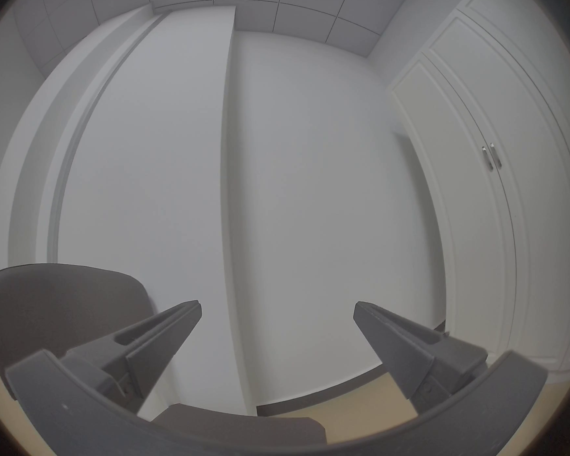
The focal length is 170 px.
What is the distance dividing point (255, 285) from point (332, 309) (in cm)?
38.0

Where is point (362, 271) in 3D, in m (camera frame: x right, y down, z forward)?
(0.392, 0.218, 0.802)

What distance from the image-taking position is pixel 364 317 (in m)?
0.082

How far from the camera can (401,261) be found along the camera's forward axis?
0.877m

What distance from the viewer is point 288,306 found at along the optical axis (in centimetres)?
68.8

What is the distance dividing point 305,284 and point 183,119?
0.785m

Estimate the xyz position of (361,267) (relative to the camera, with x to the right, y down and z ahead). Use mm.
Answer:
(386, 201, 803)

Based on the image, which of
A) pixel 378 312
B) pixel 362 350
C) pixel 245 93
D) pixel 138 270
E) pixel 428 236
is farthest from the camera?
pixel 428 236

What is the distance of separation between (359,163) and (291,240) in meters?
0.619

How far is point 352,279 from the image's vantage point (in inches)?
30.72

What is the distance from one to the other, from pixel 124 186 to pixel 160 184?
4.69 inches

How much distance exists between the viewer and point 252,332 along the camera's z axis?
631mm

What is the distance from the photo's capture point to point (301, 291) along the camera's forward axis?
2.342 feet

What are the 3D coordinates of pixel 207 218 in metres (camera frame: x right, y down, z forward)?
(-0.196, -0.023, 0.402)

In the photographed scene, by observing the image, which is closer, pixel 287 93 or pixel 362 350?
pixel 362 350

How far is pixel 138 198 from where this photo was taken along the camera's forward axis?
0.358 meters

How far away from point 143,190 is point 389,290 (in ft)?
3.810

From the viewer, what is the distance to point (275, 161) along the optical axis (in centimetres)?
78.3

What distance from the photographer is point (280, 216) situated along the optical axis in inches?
29.32

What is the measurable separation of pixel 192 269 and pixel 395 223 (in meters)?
1.042

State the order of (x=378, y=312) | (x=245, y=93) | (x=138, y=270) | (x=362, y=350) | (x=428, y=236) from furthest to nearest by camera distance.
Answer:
(x=428, y=236) > (x=245, y=93) > (x=362, y=350) > (x=138, y=270) > (x=378, y=312)

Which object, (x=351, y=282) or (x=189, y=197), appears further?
(x=351, y=282)

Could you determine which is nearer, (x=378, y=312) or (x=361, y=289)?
(x=378, y=312)
